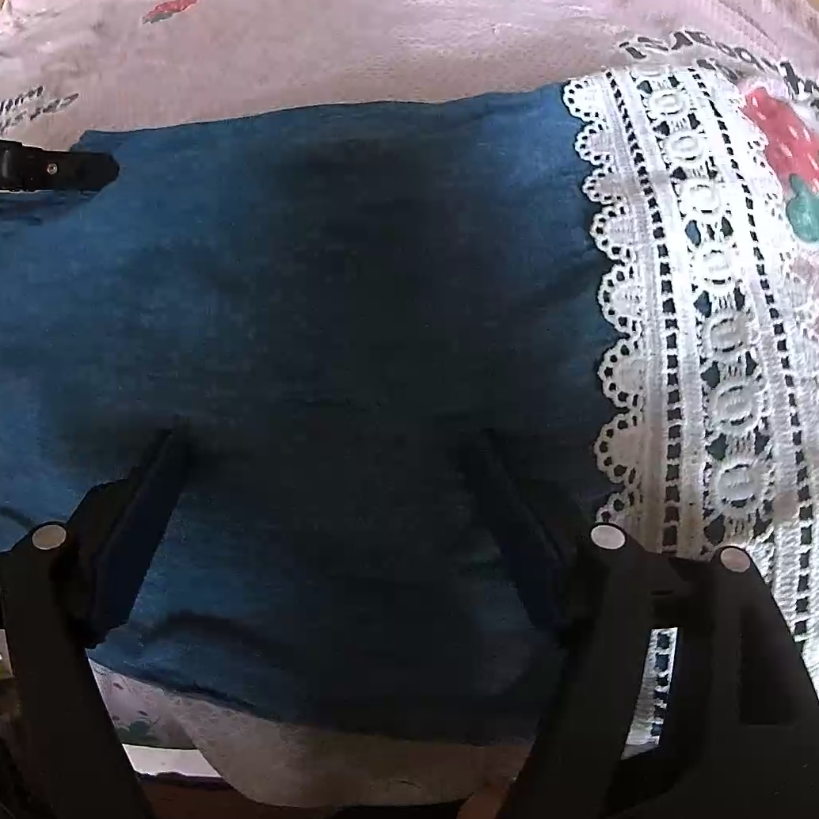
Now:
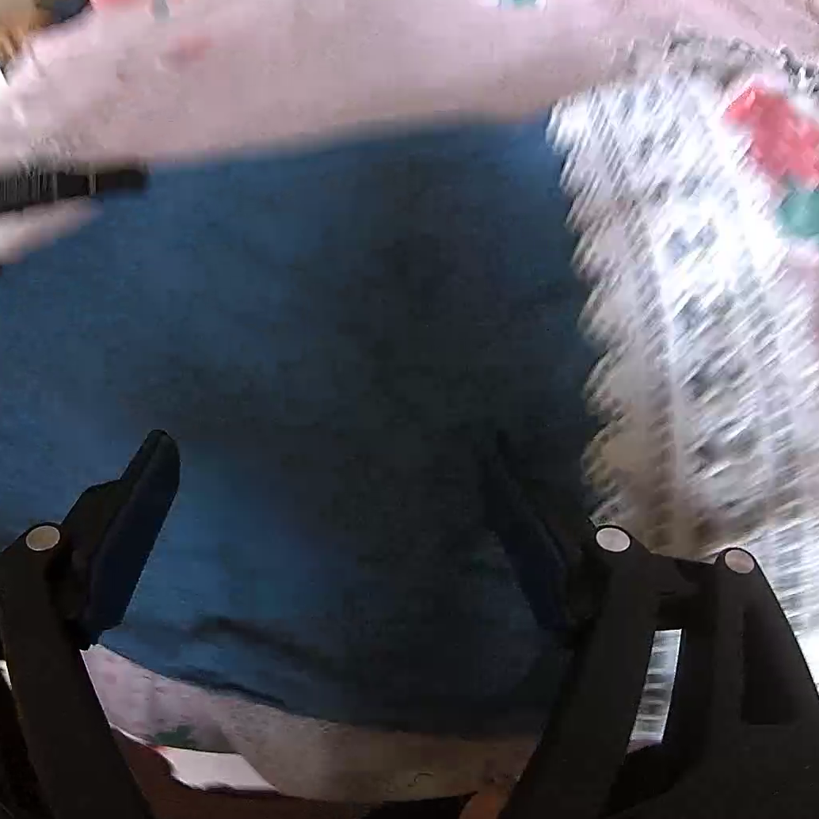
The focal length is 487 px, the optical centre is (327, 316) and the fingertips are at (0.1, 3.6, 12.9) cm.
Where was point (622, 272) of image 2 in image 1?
[634, 263]
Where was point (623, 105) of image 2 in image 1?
[638, 90]
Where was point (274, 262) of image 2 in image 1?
[255, 234]
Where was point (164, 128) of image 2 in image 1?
[142, 86]
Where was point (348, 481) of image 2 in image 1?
[334, 471]
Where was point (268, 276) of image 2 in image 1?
[249, 246]
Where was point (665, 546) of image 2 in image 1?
[673, 545]
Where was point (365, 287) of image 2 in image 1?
[356, 262]
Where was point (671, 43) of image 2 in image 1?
[675, 43]
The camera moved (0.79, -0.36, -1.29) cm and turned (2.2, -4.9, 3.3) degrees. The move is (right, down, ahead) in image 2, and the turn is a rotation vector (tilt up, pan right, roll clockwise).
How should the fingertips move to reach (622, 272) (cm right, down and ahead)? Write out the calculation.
Same point in image 1: (634, 263)
Lens distortion: too large to triangulate
Estimated depth ≈ 11.6 cm
Right of the camera ≈ 8.1 cm
Down from the camera ≈ -1.2 cm
Offset = (right, down, depth) − fingertips = (8.1, -1.2, 11.6) − (0.1, 3.6, 12.9) = (8.0, -4.8, -1.3) cm
Between the fingers? no
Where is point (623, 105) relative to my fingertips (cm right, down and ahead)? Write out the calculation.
Same point in image 1: (638, 90)
Lens distortion: too large to triangulate
Estimated depth ≈ 13.0 cm
Right of the camera ≈ 10.0 cm
Down from the camera ≈ -7.1 cm
Offset = (right, down, depth) − fingertips = (10.0, -7.1, 13.0) − (0.1, 3.6, 12.9) = (9.9, -10.7, 0.1) cm
Between the fingers? no
